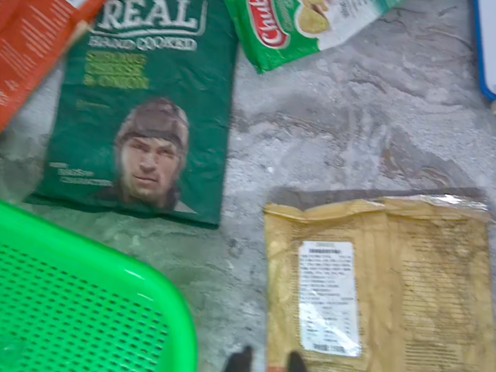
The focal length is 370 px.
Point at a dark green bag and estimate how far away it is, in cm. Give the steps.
Location: (137, 149)
Endpoints: (62, 85), (230, 106)
Span in pixels = sqrt((230 - 62)^2 + (106 - 85)^2) = 169 px
Real span ≈ 19.0 cm
Distance = focal length * real span / span in pixels = 370 * 19.0 / 169 = 41.6 cm
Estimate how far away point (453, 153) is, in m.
0.38
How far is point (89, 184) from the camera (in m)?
0.37
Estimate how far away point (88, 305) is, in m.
0.36
